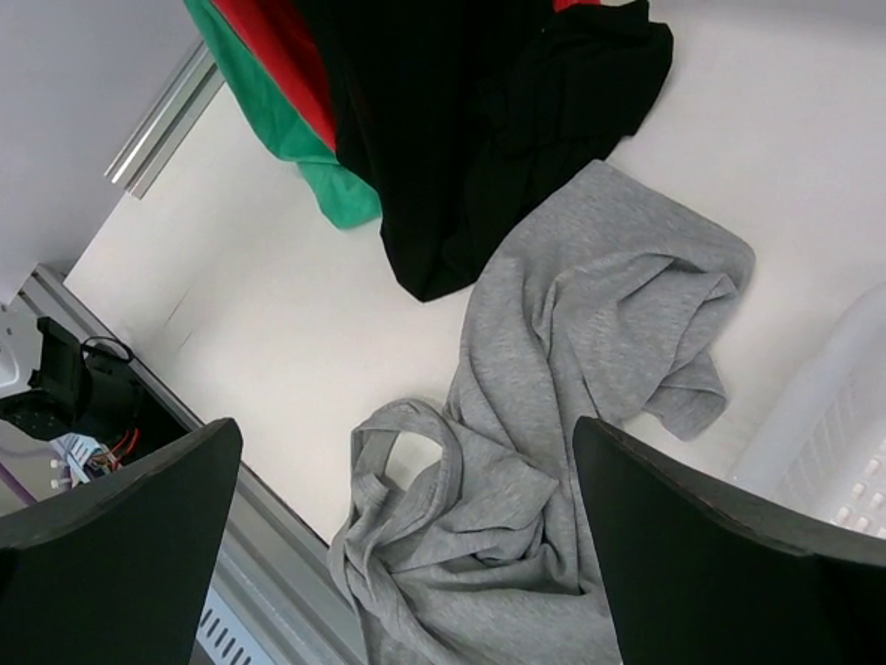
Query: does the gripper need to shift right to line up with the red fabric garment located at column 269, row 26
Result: no
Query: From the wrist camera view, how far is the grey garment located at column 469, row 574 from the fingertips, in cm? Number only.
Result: 24.3
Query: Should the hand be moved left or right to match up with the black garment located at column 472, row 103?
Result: right
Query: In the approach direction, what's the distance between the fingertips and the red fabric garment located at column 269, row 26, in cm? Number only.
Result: 35.1
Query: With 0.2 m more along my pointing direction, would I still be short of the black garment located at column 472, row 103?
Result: yes
